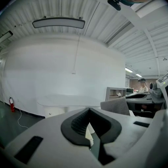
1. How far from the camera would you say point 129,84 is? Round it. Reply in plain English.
The depth is 4.7 meters.
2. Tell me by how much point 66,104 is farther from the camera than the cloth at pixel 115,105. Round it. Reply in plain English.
Approximately 0.6 meters.
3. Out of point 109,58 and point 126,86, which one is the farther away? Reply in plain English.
Point 126,86 is farther.
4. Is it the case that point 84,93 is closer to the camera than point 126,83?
yes
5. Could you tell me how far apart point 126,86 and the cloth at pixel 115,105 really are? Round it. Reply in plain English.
~6.6 meters
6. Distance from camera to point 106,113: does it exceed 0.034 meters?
yes
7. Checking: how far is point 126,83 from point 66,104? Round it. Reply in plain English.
Approximately 6.5 meters.
